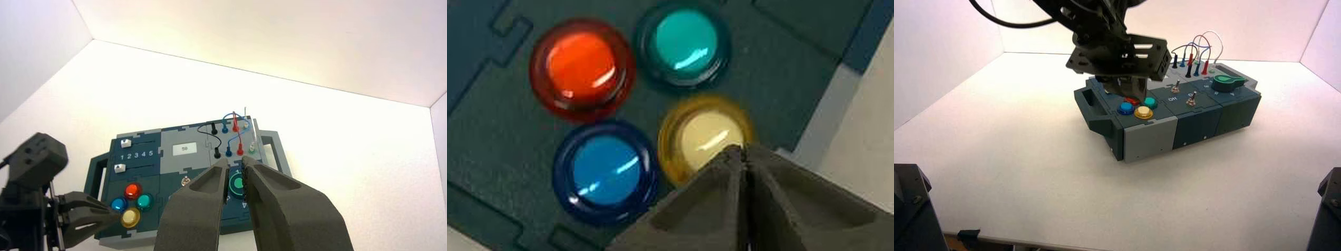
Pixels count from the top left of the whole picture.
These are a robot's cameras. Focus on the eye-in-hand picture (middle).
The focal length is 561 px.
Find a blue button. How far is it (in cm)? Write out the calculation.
Pixel: (606, 170)
Edges: (554, 188), (656, 161)
Size in the image = sqrt((656 - 554)^2 + (188 - 161)^2) = 106 px
Actual size: about 3.1 cm
Distance = focal length * actual size / size in the image = 561 * 3.1 / 106 = 16.4 cm
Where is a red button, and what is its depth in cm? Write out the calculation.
Pixel: (581, 68)
Edges: (546, 109), (618, 30)
Size in the image = sqrt((618 - 546)^2 + (109 - 30)^2) = 107 px
Actual size: about 3.3 cm
Distance = focal length * actual size / size in the image = 561 * 3.3 / 107 = 17.3 cm
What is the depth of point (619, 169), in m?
0.168
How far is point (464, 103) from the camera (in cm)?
16.9
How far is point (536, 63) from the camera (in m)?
0.172
